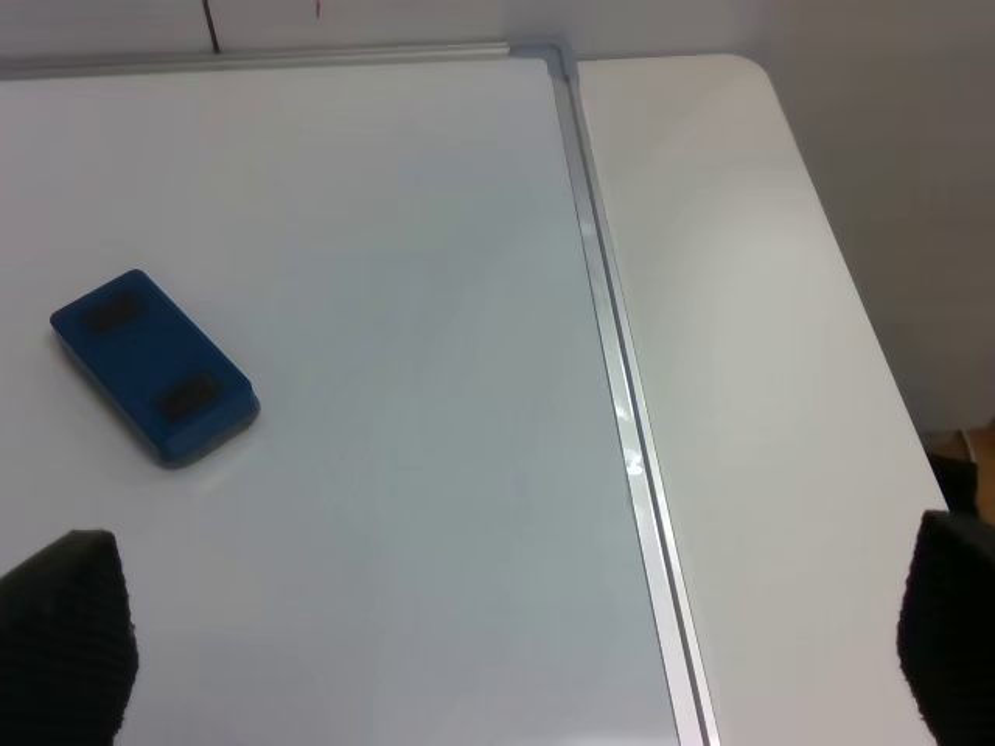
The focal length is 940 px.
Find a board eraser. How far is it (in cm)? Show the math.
Position in the image: (174, 387)
Endpoints: (112, 402), (198, 329)
Apparent span = √((198 − 112)² + (402 − 329)²) = 113 px
Actual span ≈ 5.5 cm
Depth = focal length × actual span ÷ apparent span = 940 × 5.5 ÷ 113 = 45.8 cm
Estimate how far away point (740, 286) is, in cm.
56.9
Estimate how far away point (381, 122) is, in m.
0.644
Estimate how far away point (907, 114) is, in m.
0.795
